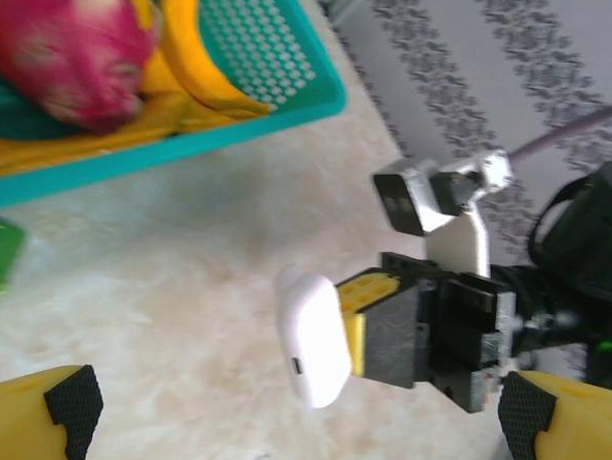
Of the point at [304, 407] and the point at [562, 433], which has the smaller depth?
the point at [562, 433]
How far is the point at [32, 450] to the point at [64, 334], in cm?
23.3 centimetres
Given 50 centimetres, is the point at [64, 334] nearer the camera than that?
yes
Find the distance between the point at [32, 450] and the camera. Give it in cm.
6.9 centimetres
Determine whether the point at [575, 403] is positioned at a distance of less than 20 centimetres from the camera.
yes
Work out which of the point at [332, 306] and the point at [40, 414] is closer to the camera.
the point at [40, 414]
